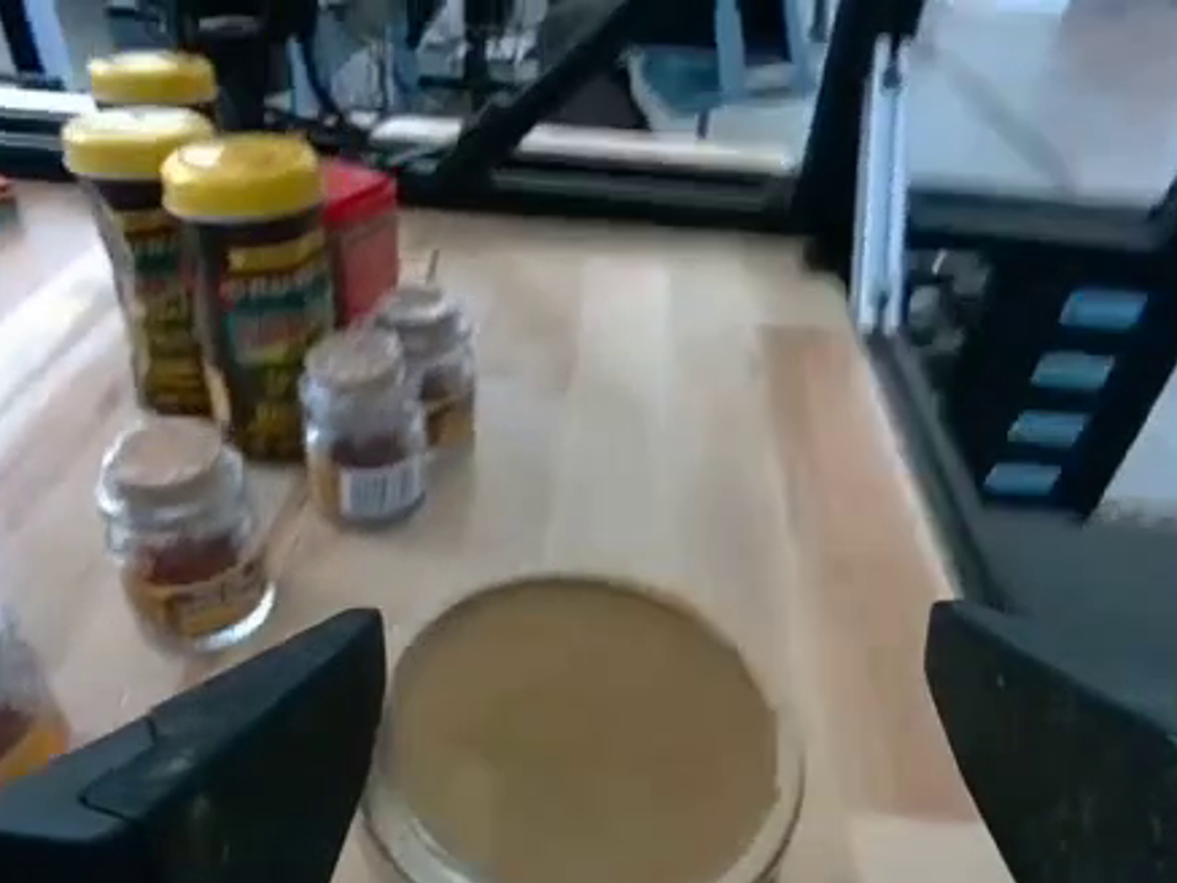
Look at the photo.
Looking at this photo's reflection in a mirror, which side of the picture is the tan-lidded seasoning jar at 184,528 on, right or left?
right
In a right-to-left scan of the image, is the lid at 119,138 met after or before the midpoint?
after
